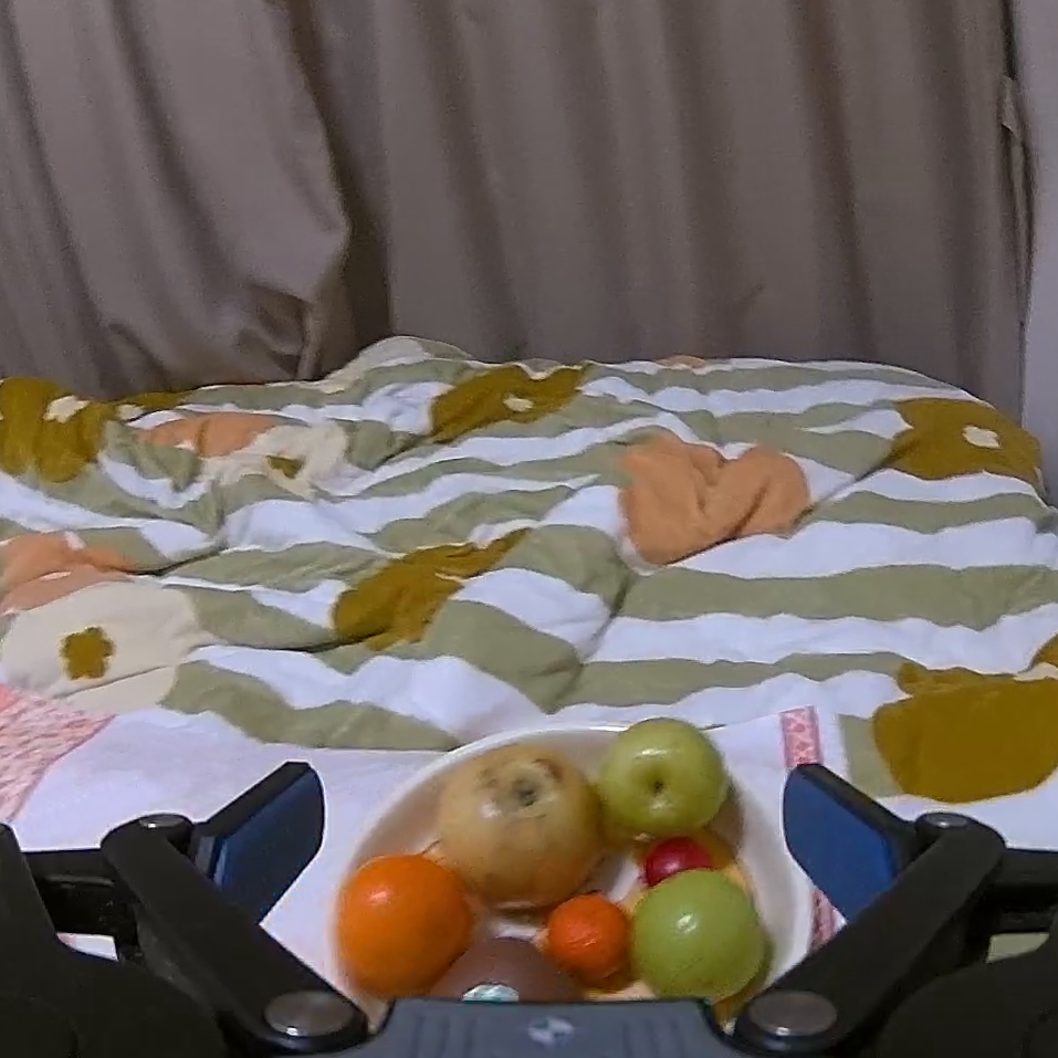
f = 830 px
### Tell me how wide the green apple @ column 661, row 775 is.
I'd estimate 5.2 centimetres.

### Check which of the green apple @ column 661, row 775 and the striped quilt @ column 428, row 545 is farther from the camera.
The striped quilt is further away.

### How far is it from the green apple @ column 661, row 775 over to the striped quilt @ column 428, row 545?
~65.0 centimetres

